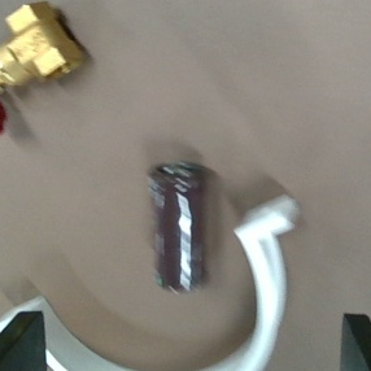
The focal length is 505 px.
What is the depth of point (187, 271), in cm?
25.9
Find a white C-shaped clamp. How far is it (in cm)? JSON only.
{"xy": [251, 363], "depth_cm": 26.4}
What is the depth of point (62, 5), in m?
0.263
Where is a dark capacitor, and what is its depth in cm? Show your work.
Pixel: (176, 226)
Endpoints: (179, 162), (179, 291)
Apparent size = 291 - 162 = 129 px
True size ~ 6.7 cm
Depth = focal length * true size / apparent size = 505 * 6.7 / 129 = 26.2 cm
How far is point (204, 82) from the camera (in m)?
0.255
